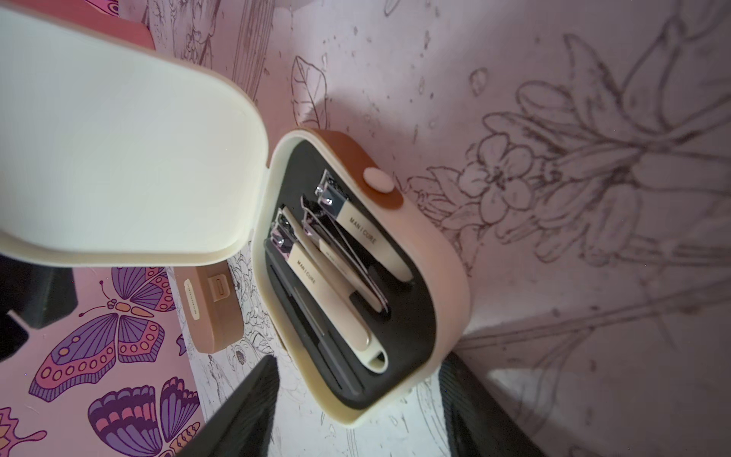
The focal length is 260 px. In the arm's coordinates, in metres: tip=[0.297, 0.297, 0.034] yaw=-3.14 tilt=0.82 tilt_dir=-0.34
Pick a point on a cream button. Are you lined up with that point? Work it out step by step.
Cream button: at (377, 178)
Where the gripper would land if lowered vertically: (369, 362)
Gap right in the picture ≈ -0.002 m
Gap up in the picture ≈ 0.065 m
Picture right, in the arm's axes = (cos(yaw), sin(yaw)) = (cos(-3.14), sin(-3.14)) = (-1.000, -0.002)
Picture up, in the arm's axes = (-sin(yaw), cos(yaw)) = (0.002, -1.000)
Move = gap right * picture right + gap up * picture up = -0.002 * (-1.000, -0.002) + 0.065 * (0.002, -1.000) = (0.002, -0.065) m
Goal = tip + move = (0.297, 0.297) + (0.002, -0.065) = (0.299, 0.232) m
Length of the move = sqrt(0.002^2 + (-0.065)^2) = 0.065 m
Lined up (within 0.02 m)? 0.065 >= 0.02, so no
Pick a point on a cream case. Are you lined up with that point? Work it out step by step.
Cream case: at (138, 179)
Where the gripper would land if lowered vertically: (369, 362)
Gap right in the picture ≈ -0.078 m
Gap up in the picture ≈ 0.063 m
Picture right, in the arm's axes = (cos(yaw), sin(yaw)) = (cos(-3.14), sin(-3.14)) = (-1.000, -0.002)
Picture up, in the arm's axes = (-sin(yaw), cos(yaw)) = (0.002, -1.000)
Move = gap right * picture right + gap up * picture up = -0.078 * (-1.000, -0.002) + 0.063 * (0.002, -1.000) = (0.078, -0.063) m
Goal = tip + move = (0.297, 0.297) + (0.078, -0.063) = (0.375, 0.234) m
Length of the move = sqrt(0.078^2 + (-0.063)^2) = 0.100 m
Lined up (within 0.02 m)? 0.100 >= 0.02, so no
